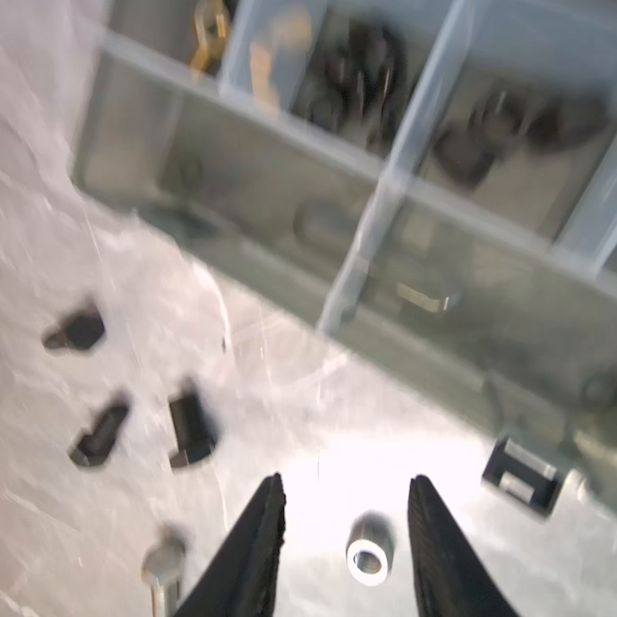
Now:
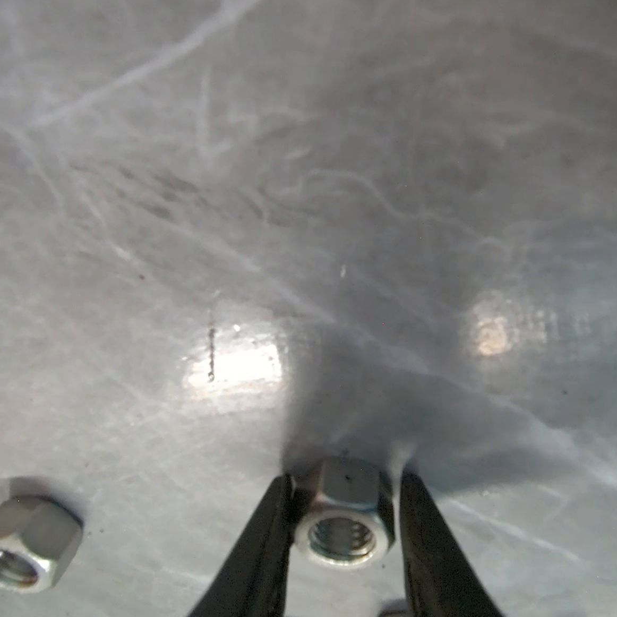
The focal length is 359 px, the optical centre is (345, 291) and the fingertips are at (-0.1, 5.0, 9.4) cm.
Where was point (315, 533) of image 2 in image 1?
[358, 559]
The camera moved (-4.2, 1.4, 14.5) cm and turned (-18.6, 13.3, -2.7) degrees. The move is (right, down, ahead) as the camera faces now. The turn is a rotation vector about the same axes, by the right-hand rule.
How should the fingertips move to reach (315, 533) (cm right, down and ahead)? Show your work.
Same point in image 1: (358, 559)
Lens distortion: small, but non-square pixels can throw off triangulation
Depth by eye: about 9.0 cm
Right of the camera: about -0.8 cm
Down from the camera: about 5.7 cm
Offset = (right, down, depth) - fingertips = (-0.8, 5.7, 9.0) - (-0.1, 5.0, 9.4) = (-0.7, 0.7, -0.4) cm
If I closed now, would that point be between the fingertips? yes
